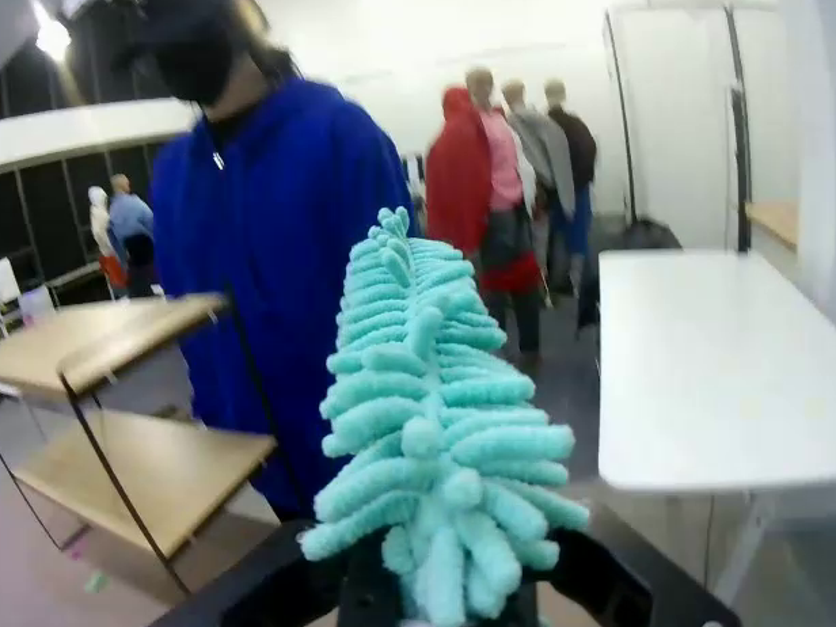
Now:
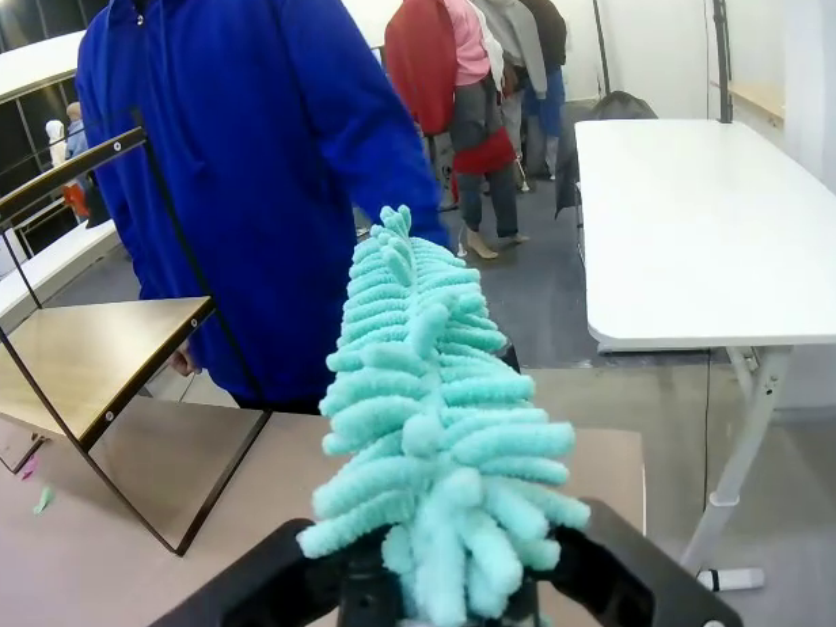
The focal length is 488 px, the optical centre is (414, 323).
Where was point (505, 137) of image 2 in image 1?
[533, 257]
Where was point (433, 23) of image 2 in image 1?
[472, 147]
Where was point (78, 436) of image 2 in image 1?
[165, 553]
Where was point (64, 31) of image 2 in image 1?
[116, 99]
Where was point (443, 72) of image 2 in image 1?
[478, 195]
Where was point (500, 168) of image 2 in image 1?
[525, 287]
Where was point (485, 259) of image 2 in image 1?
hidden
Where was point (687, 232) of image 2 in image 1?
[693, 383]
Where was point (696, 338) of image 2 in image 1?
[689, 490]
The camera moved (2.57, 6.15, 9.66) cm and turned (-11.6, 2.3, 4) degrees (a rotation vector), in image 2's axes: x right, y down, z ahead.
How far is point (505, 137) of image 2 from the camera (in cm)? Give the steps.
Same point in image 1: (533, 257)
Lens distortion: too large to triangulate
Depth ~ 227.5 cm
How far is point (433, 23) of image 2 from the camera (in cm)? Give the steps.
Same point in image 1: (472, 147)
Lens distortion: too large to triangulate
Depth ~ 191.8 cm
